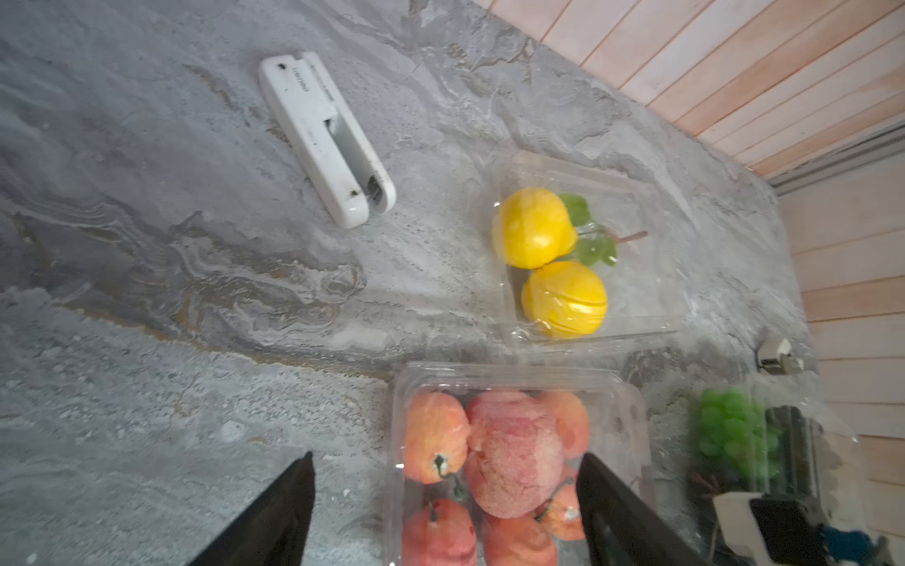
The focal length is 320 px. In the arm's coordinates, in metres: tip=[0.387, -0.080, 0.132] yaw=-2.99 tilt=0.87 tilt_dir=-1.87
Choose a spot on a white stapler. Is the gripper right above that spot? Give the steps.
White stapler: at (337, 156)
Spot straight below the gripper: (358, 429)
Error right in the image ≈ -0.030 m
Error up in the image ≈ 0.151 m
Image right, in the arm's axes = (cos(yaw), sin(yaw)) = (cos(-2.99), sin(-2.99)) = (-0.989, -0.151)
Image up, in the arm's axes = (-sin(yaw), cos(yaw)) = (0.151, -0.989)
Move = error right · image right + error up · image up = -0.030 · (-0.989, -0.151) + 0.151 · (0.151, -0.989) = (0.052, -0.145) m
Target = tip + move = (0.387, -0.080) + (0.052, -0.145) = (0.439, -0.225) m
Length of the move = √(0.052² + (-0.145)²) = 0.154 m
Lined up (within 0.02 m)? 0.154 ≥ 0.02, so no
